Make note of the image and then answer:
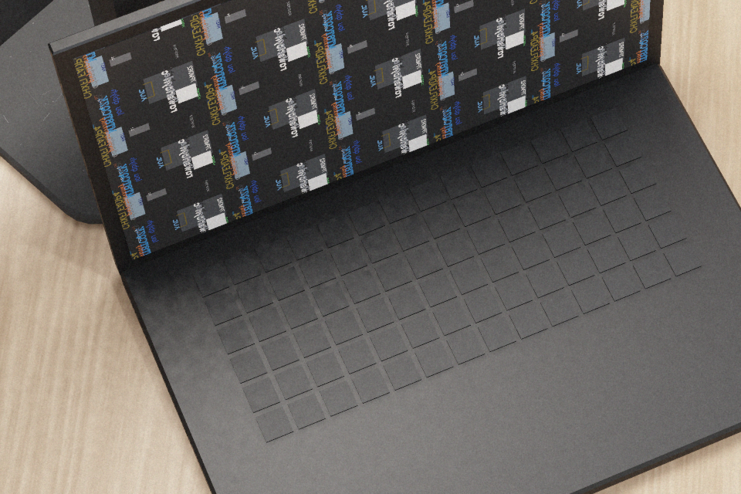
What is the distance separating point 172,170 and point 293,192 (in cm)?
9.0

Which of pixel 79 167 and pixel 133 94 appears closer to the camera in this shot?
pixel 133 94

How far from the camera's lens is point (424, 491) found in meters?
1.266

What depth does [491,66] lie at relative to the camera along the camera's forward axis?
1.313m

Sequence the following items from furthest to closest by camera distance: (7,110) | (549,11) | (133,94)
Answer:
(7,110), (549,11), (133,94)

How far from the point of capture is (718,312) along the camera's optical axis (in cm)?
130.8

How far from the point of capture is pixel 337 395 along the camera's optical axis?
1291mm

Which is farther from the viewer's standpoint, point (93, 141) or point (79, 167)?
point (79, 167)

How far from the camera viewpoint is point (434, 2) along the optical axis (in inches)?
49.02

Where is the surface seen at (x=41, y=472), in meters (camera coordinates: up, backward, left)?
(-0.123, -1.290, 0.180)

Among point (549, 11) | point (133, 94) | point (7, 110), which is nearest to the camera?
point (133, 94)

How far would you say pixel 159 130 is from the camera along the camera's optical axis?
1237mm

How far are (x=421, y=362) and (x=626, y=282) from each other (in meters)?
0.124

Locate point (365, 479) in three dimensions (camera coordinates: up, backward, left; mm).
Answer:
(-125, -1270, 3)

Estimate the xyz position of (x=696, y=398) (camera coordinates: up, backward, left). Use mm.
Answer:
(-83, -1286, -178)

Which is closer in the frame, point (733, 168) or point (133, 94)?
point (133, 94)

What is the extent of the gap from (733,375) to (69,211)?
38.6 cm

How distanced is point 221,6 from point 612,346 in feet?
0.978

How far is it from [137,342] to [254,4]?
234 mm

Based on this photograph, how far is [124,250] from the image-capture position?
131.3 centimetres

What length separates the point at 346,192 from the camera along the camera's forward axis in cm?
134.8

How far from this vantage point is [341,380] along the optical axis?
4.252 feet

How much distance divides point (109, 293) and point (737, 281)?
353 millimetres
